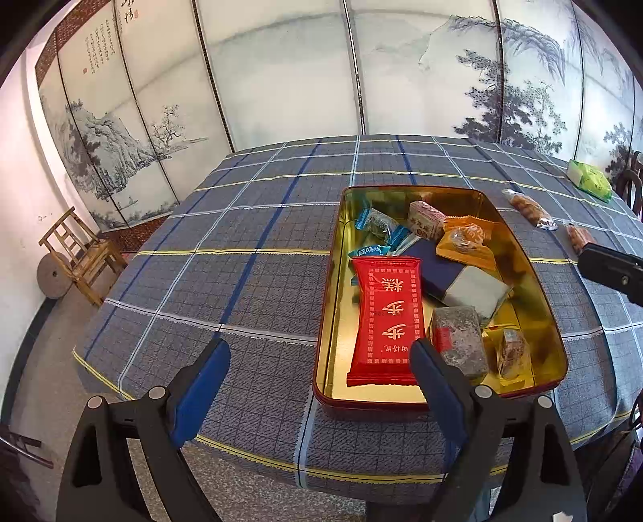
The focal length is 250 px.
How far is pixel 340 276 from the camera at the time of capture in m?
0.242

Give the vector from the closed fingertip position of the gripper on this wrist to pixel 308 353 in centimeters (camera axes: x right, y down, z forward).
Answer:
(-0.9, 3.0, 6.4)

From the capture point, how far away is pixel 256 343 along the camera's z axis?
206 millimetres

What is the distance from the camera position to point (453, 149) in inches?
18.83

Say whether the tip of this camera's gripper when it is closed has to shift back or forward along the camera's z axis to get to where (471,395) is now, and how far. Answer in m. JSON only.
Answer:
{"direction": "back", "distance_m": 0.064}

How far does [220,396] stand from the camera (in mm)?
173

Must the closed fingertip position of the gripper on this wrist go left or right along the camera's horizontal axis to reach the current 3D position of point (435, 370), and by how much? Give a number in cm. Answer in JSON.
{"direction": "right", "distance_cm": 4.6}

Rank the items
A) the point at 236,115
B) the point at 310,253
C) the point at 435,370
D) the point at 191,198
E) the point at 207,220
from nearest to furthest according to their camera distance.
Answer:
the point at 435,370 < the point at 310,253 < the point at 207,220 < the point at 191,198 < the point at 236,115

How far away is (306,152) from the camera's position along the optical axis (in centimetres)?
54.7

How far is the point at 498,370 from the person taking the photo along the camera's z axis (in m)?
0.145

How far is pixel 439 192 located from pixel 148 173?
1.351 metres

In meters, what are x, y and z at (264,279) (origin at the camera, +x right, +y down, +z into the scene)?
(-0.060, 0.006, 0.261)

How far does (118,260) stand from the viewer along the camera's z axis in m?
1.355

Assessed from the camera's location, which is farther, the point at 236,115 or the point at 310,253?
the point at 236,115

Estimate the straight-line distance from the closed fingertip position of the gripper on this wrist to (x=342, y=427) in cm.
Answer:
7.6

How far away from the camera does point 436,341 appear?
15.6cm

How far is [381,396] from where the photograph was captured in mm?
160

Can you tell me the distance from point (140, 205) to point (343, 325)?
4.940 feet

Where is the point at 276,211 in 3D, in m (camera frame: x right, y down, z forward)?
(-0.065, -0.094, 0.360)

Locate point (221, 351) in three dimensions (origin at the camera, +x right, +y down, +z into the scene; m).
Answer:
(-0.043, 0.034, 0.097)

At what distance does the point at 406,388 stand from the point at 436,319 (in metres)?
0.057

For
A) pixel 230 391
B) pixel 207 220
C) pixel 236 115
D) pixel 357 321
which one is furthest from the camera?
pixel 236 115

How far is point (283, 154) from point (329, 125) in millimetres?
282

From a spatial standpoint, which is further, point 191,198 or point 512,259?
point 191,198

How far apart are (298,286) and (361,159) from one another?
0.344 m

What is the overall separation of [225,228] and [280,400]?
0.269m

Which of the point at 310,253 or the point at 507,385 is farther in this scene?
the point at 310,253
